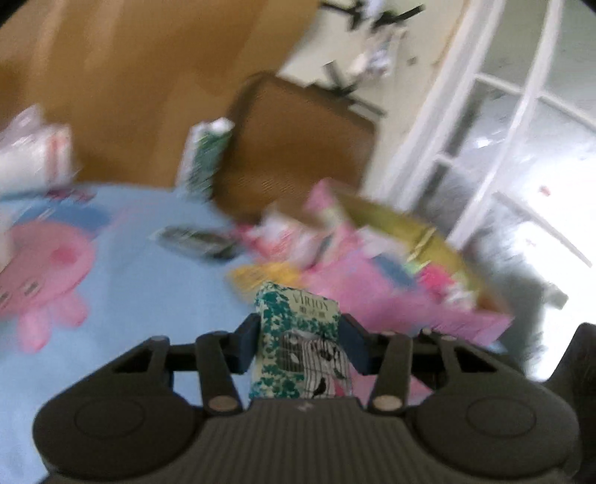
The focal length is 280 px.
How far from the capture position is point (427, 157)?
65.0 centimetres

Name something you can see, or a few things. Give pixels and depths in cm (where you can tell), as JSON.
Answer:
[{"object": "dark pack", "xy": [193, 242], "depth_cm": 27.8}, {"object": "open yellow-green box", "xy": [409, 238]}, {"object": "brown chair", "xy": [298, 149], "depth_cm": 49.9}, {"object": "green-and-white tissue pack", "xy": [298, 334], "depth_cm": 13.6}, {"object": "blue cloth", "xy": [130, 279], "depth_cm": 20.5}]

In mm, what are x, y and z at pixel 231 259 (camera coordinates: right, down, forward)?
(-81, 3, 297)

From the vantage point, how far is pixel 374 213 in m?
0.53

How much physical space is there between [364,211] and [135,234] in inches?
15.89

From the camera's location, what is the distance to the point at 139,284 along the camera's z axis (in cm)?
20.6

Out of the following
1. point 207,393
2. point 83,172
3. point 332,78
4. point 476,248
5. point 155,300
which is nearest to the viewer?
point 207,393

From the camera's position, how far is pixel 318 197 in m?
0.43

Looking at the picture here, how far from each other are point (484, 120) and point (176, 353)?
75.3 centimetres

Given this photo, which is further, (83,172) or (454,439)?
(83,172)

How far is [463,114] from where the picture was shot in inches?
22.26

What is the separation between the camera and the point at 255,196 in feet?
1.67

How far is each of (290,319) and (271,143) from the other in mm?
405

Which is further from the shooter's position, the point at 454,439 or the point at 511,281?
the point at 511,281

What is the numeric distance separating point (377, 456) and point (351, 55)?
0.60 meters

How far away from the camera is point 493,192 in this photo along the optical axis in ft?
1.64

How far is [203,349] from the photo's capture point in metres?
0.09

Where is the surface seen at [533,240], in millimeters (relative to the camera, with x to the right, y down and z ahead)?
(473, -33, 431)
